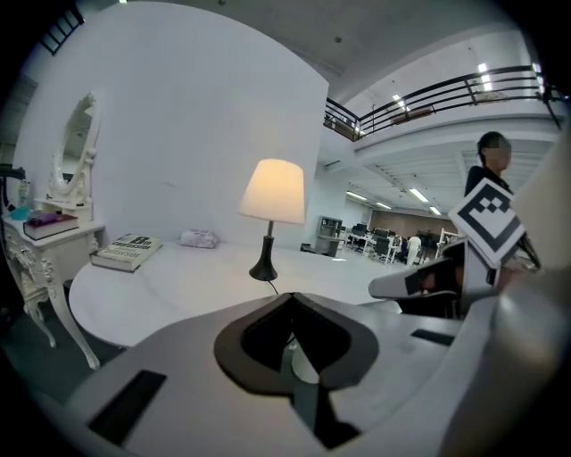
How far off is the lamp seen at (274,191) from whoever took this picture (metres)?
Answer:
around 0.34m
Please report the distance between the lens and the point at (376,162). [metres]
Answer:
around 2.46m
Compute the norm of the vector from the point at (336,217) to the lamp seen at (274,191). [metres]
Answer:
around 4.06m
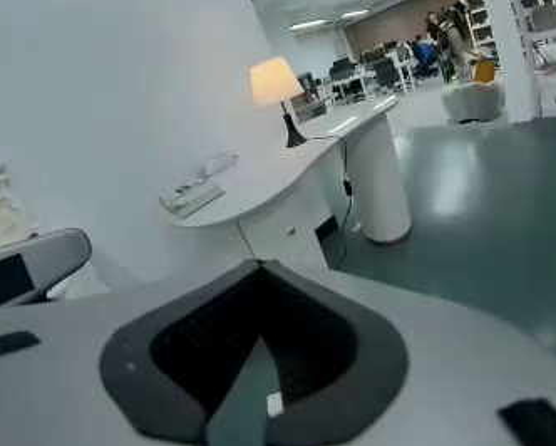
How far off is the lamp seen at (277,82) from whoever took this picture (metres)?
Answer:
around 0.84m
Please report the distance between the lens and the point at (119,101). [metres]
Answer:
around 0.86m
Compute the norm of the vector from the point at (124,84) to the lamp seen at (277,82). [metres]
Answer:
around 0.67m
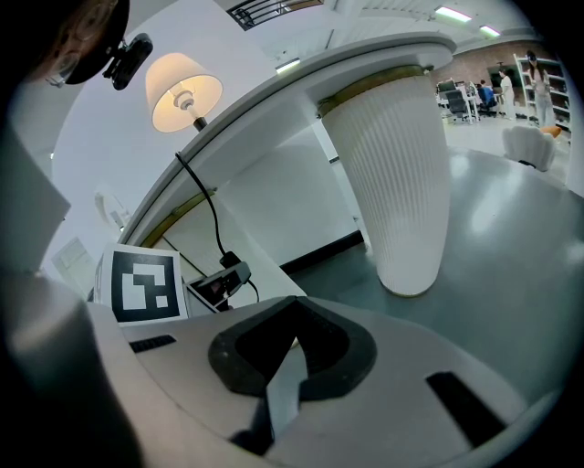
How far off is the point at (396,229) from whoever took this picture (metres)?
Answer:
around 0.31m
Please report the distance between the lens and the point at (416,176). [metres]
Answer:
around 0.21m
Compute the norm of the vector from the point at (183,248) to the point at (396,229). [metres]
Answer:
around 0.55m
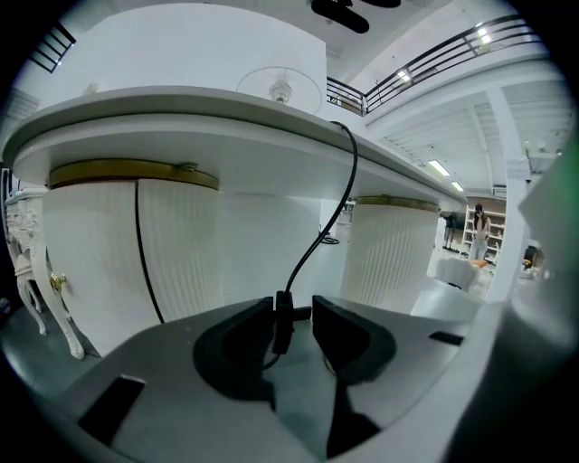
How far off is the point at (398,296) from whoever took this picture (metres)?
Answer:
around 0.31m
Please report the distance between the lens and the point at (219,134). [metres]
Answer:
around 0.08m
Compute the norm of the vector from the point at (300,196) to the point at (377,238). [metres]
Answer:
around 0.40m
